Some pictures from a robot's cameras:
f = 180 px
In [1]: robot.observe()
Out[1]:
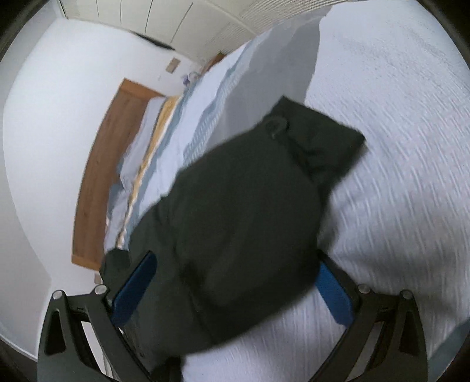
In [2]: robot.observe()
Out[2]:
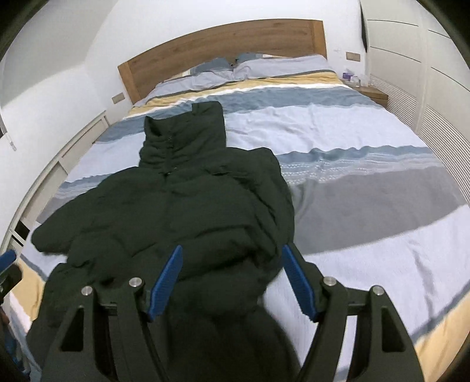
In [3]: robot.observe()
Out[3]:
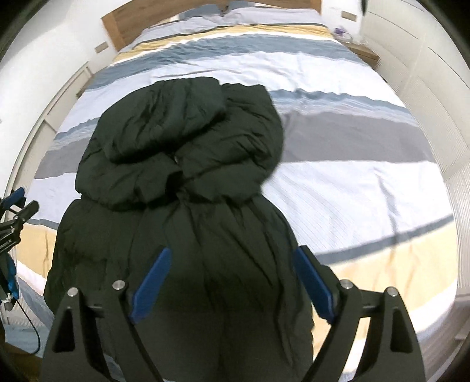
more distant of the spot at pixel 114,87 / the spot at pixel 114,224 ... the spot at pixel 114,87
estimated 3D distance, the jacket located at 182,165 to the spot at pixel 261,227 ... 15.8 cm
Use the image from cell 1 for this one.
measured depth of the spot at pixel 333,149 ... 8.8 cm
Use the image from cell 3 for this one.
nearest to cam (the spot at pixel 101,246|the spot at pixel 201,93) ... the spot at pixel 101,246
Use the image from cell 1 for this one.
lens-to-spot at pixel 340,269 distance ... 7.1 cm
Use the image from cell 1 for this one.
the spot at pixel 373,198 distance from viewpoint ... 6.6 cm
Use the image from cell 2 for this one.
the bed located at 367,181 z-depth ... 29.6 cm
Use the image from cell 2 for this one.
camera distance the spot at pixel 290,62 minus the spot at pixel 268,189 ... 66.9 cm
